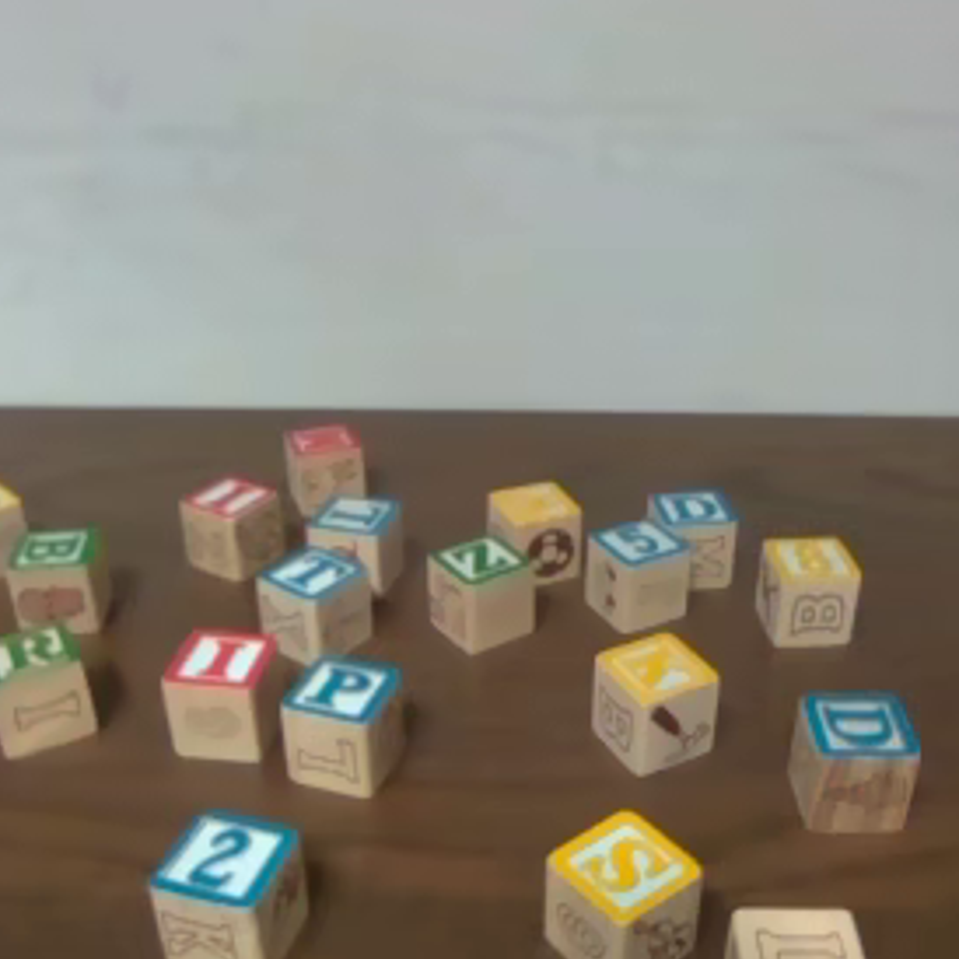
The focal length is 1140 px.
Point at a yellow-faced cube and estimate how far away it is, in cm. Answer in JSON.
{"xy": [656, 684], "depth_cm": 35.2}
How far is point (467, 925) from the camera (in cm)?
30.9
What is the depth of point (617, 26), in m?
0.51
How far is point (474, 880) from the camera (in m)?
0.32
